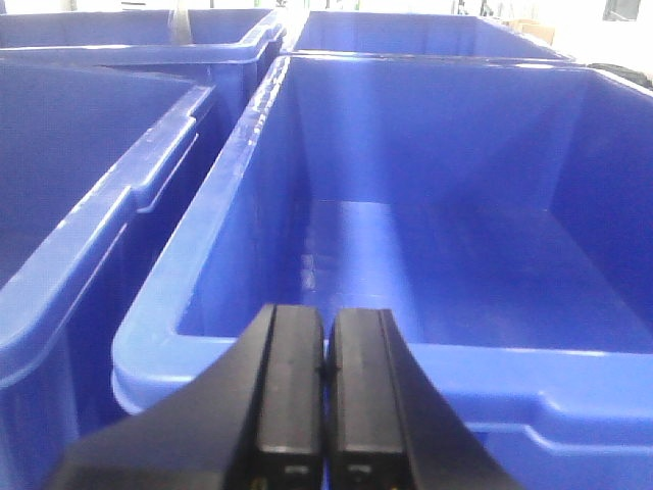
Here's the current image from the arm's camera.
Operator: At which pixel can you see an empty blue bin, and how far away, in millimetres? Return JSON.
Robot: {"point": [481, 255], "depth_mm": 506}
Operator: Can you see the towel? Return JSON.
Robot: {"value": false}
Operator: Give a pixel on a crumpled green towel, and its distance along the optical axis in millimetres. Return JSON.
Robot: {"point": null, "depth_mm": null}
